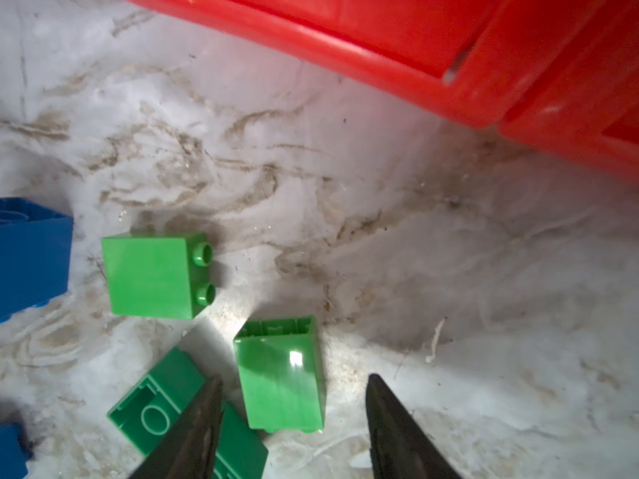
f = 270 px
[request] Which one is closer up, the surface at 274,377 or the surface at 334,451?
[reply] The surface at 274,377
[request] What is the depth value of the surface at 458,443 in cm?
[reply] 12.0 centimetres
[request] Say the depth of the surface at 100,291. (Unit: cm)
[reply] 12.3 centimetres
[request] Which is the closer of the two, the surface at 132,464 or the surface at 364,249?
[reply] The surface at 364,249
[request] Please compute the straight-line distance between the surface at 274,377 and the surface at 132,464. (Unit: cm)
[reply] 11.6 centimetres
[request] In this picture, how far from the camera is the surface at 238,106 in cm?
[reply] 10.3 centimetres
